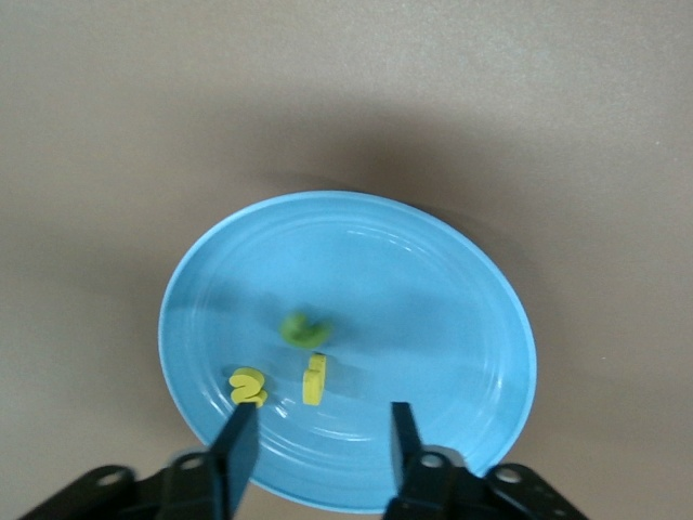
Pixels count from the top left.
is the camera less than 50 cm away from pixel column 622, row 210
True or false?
True
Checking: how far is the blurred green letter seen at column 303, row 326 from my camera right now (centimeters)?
About 23.3 cm
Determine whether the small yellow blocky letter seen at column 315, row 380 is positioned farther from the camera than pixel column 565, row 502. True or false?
True
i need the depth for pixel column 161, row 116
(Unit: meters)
About 0.205 m
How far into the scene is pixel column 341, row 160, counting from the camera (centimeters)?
About 20.2 cm
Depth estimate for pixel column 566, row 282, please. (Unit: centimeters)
About 20.9 cm
